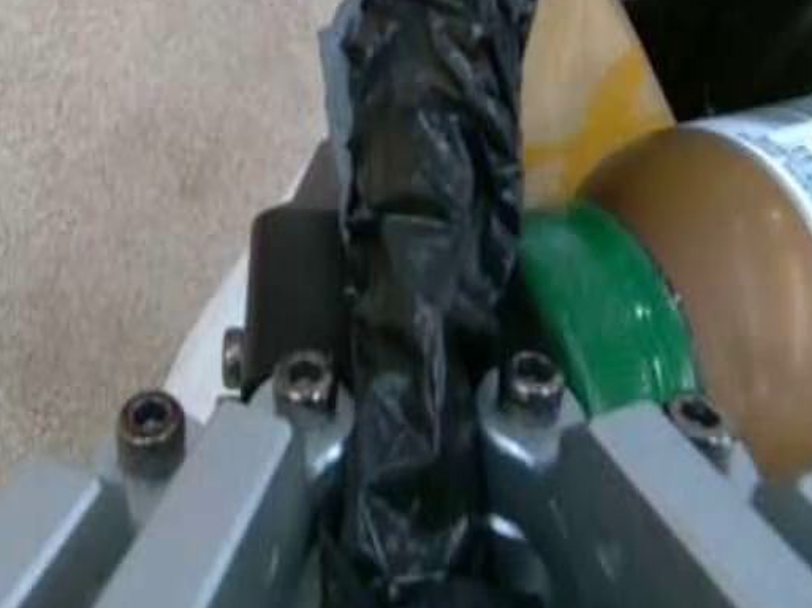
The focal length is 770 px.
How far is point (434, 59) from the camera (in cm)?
9.9
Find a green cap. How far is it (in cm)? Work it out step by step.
Location: (607, 304)
Opposite edges: (548, 329), (663, 279)
Size in pixels = √((663 − 548)² + (329 − 279)²) = 125 px
True size ≈ 1.7 cm
Distance = focal length × true size / size in pixels = 770 × 1.7 / 125 = 10.5 cm
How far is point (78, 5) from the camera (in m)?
0.505
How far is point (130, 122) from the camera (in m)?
0.501
